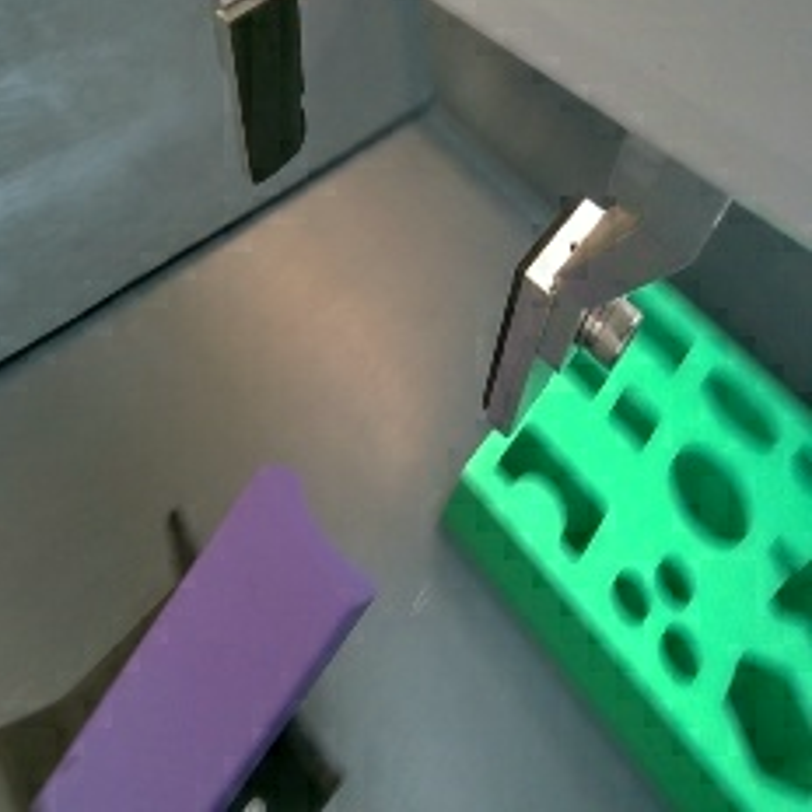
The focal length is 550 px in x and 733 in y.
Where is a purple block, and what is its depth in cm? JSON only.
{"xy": [260, 614], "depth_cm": 21.6}
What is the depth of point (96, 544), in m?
0.32
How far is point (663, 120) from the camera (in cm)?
7.5
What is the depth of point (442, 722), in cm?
30.9
